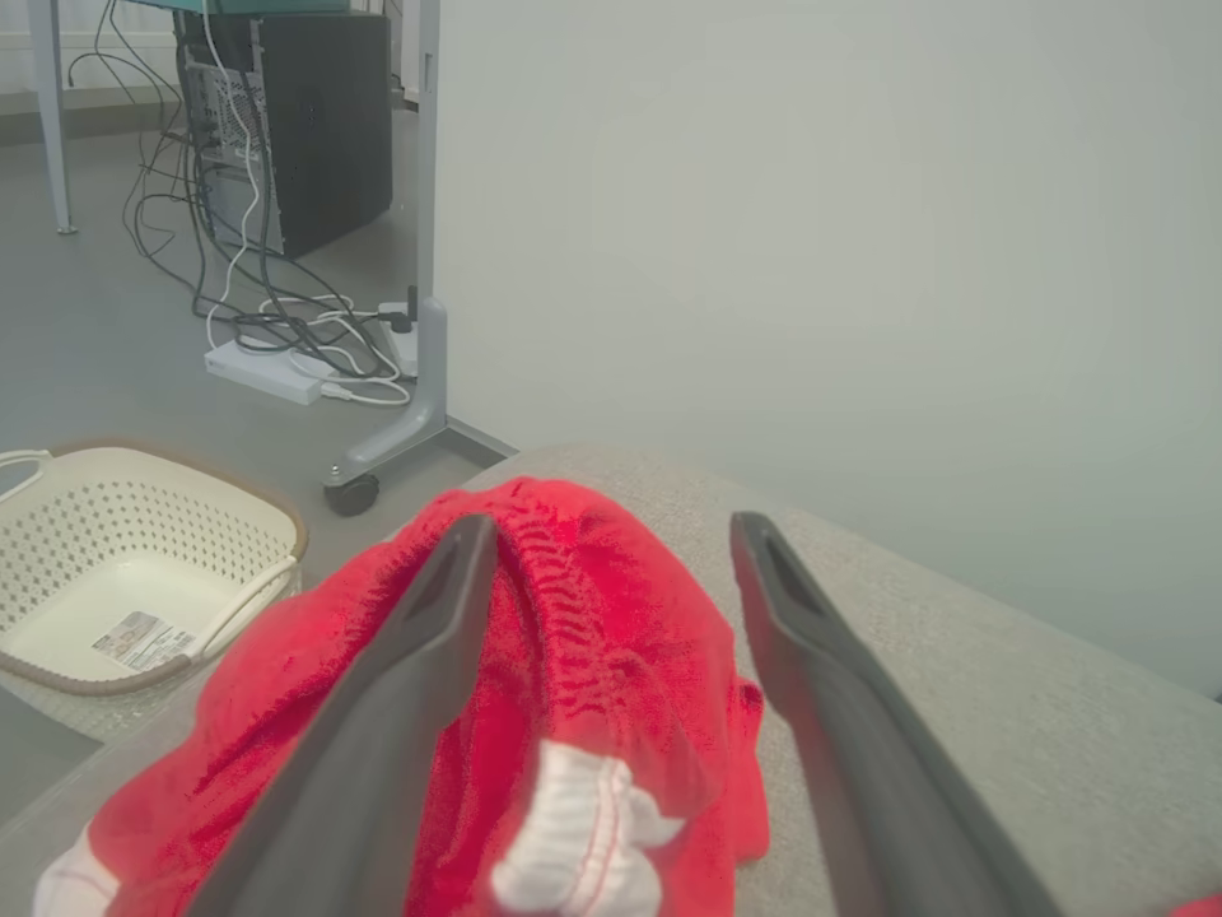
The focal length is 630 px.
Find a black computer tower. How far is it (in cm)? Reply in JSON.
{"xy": [309, 59], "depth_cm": 117.6}
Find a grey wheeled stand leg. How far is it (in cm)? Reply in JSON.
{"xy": [55, 116], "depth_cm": 107.1}
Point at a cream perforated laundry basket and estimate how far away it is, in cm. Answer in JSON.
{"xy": [94, 581], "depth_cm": 61.0}
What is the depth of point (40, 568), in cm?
57.3
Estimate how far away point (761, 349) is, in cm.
60.3
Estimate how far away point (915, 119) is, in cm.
46.3
